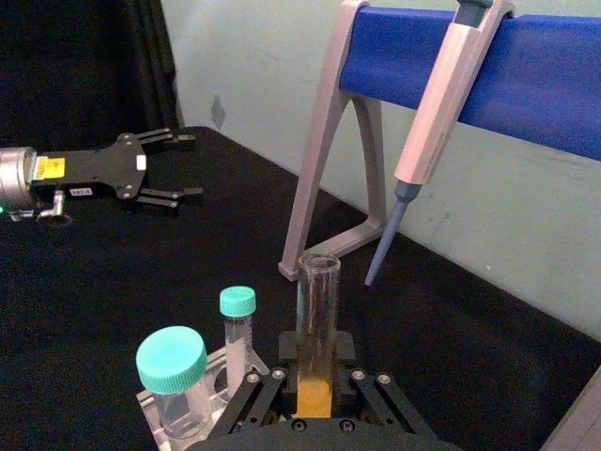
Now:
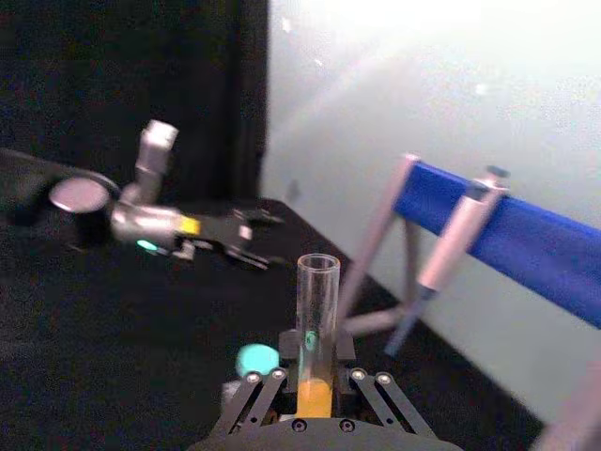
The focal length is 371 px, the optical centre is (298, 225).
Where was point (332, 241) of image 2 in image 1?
[272, 159]
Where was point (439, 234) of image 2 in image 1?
[409, 104]
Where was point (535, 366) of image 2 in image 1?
[543, 256]
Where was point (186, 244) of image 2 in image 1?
[57, 196]
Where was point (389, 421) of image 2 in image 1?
on the gripper
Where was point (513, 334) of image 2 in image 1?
[511, 223]
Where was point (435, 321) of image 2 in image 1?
[411, 227]
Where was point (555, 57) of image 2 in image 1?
out of view
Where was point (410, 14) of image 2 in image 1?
out of view
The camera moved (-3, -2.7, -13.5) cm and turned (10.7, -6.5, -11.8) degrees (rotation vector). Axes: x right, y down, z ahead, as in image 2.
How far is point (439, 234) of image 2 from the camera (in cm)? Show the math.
Match in image 1: (409, 104)
Lens distortion: small
Without the rotation = (409, 104) rotated by (-10.7, 6.5, 11.8) degrees = (467, 202)
Parallax in y = 202 - 234 = -32 px
Pixels from centre = 202 - 225 = -23 px
Depth = (focal length * move down - pixels from centre * move ahead) / parallax = (371 * (-2.7) - (-23) * (-13.5)) / (-32) = (-1001.7 - 310.5) / (-32) = -1312.2 / (-32) = 41.0 cm
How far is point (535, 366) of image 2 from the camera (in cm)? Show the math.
Match in image 1: (543, 256)
Lens distortion: small
Without the rotation = (543, 256) rotated by (-10.7, 6.5, 11.8) degrees = (602, 396)
Parallax in x = 602 - 535 = 67 px
Pixels from centre = 602 - 298 = 304 px
Depth = (focal length * move right - pixels from centre * move ahead) / parallax = (371 * (-3) - 304 * (-13.5)) / 67 = (-1113 - (-4104)) / 67 = 2991 / 67 = 44.6 cm
